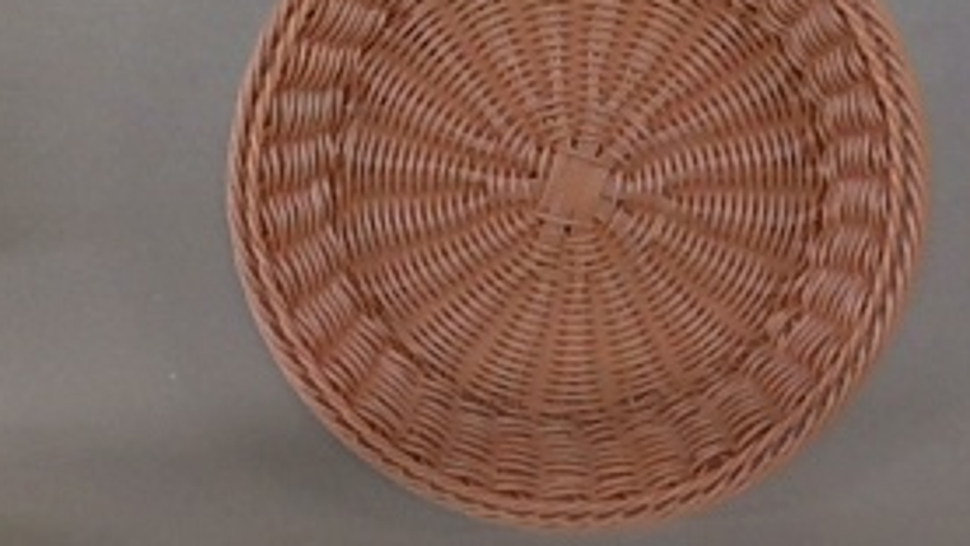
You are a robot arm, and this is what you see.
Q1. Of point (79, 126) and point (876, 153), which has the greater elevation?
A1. point (876, 153)

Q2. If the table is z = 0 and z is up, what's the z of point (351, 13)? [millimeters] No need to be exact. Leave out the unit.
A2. 35

